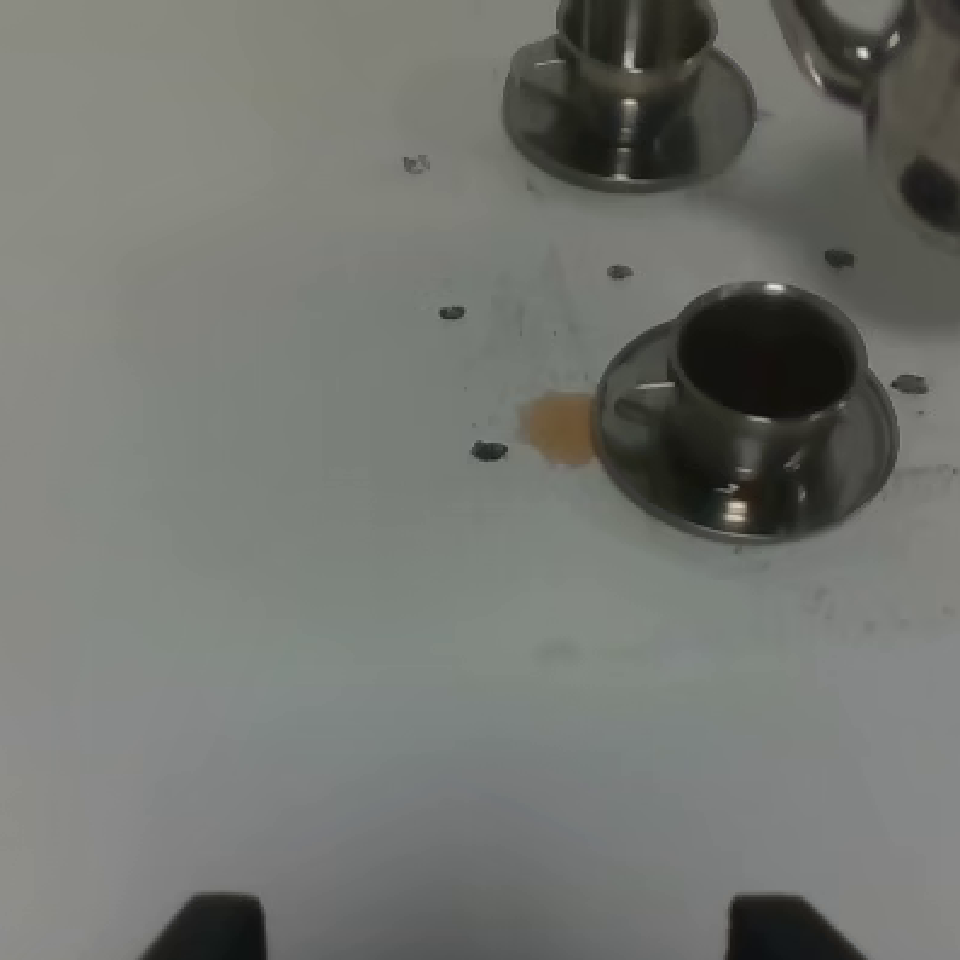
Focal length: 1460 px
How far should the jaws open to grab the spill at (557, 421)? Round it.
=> 1 in.
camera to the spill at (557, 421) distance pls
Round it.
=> 18 in.
